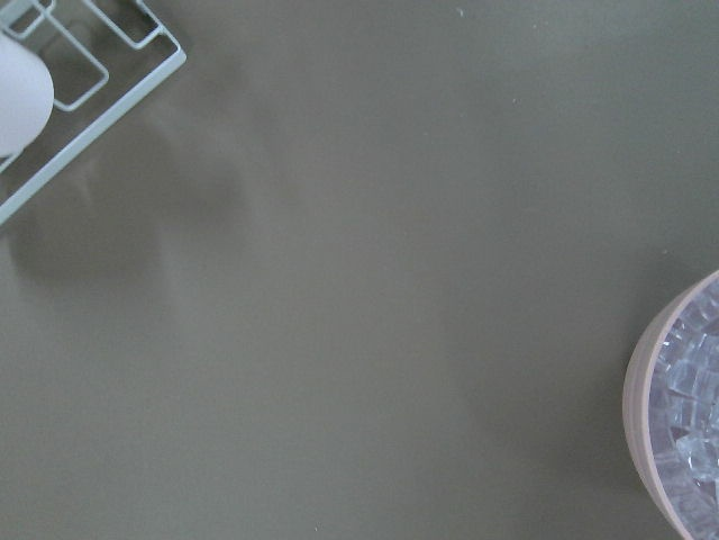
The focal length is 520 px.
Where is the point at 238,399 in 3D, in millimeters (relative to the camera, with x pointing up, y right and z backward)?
(-94, -90, -387)

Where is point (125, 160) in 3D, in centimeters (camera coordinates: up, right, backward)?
(8.9, -18.5, -41.3)

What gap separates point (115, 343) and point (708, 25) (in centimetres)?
52.8

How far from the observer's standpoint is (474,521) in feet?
1.219

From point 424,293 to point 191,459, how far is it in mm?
210

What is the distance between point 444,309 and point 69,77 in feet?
1.158

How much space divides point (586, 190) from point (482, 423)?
193mm

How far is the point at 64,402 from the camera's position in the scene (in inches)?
15.34

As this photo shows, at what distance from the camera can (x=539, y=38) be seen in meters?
0.417

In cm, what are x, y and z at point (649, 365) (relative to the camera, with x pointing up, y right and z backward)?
(-5.1, 16.1, -29.0)

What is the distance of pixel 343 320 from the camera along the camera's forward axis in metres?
0.393

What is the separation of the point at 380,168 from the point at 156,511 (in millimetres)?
303

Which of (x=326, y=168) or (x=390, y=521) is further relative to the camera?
(x=326, y=168)

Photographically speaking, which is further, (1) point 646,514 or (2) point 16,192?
(2) point 16,192

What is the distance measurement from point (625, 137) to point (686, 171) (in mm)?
53

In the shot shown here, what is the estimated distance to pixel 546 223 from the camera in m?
0.398

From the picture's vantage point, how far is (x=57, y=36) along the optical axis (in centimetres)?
42.6

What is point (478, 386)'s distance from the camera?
1.259ft

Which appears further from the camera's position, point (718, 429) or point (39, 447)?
point (39, 447)

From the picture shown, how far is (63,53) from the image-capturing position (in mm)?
424

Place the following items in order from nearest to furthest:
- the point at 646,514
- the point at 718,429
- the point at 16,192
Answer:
the point at 718,429 < the point at 646,514 < the point at 16,192

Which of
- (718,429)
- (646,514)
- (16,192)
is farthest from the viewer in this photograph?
(16,192)

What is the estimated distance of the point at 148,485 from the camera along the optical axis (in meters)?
0.380
